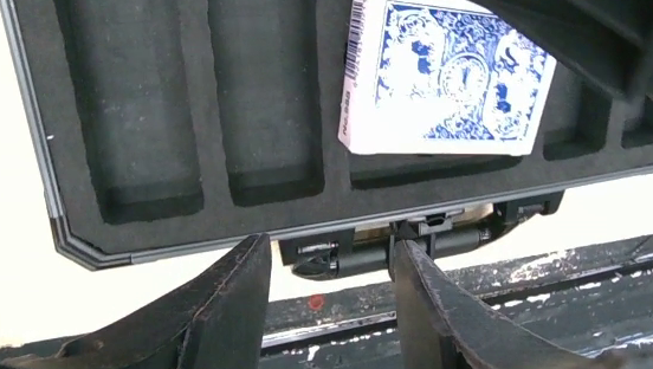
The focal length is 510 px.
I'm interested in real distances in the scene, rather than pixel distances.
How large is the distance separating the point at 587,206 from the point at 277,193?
0.236 m

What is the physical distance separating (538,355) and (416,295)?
34 mm

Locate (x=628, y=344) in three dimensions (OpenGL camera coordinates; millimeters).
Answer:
(246, -130, -403)

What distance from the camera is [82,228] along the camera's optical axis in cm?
20.9

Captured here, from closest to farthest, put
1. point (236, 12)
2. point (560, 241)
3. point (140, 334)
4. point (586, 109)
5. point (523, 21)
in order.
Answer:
point (140, 334), point (523, 21), point (236, 12), point (586, 109), point (560, 241)

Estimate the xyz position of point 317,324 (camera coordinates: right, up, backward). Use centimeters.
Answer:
(-0.5, -8.8, -32.5)

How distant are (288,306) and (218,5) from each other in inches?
7.15

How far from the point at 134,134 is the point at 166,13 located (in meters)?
0.053

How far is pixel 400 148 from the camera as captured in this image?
21.6cm

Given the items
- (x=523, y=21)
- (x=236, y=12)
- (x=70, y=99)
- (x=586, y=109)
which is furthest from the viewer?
(x=586, y=109)

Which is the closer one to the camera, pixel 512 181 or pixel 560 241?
pixel 512 181

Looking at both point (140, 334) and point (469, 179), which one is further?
point (469, 179)

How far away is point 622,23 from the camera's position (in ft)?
0.388

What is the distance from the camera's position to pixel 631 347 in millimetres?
403

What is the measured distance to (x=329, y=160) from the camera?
22.5 centimetres

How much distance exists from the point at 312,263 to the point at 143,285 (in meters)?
0.092

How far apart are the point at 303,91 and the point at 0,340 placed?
0.203 m

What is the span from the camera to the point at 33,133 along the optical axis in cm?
19.1

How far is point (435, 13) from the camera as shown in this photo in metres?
0.194

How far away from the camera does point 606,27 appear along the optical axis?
13.4cm

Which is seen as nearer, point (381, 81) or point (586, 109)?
point (381, 81)

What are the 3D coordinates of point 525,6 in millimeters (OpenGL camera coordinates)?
(61, 54, -149)

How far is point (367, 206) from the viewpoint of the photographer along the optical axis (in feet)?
0.779
